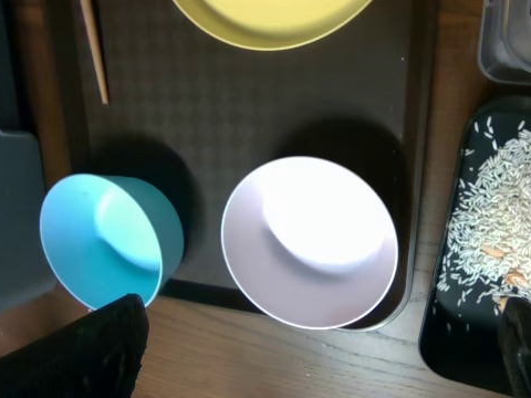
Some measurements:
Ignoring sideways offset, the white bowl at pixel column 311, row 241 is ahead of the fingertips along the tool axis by 6.6 inches.
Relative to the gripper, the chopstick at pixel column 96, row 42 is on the left.
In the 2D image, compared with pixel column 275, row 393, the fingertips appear higher.
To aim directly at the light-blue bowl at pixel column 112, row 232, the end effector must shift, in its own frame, down.
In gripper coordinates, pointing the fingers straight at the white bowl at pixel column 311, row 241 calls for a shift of 0.3 inches left and 3.0 inches down.
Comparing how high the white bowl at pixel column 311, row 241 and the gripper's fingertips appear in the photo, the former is higher.
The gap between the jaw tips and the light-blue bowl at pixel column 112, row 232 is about 12.1 inches.
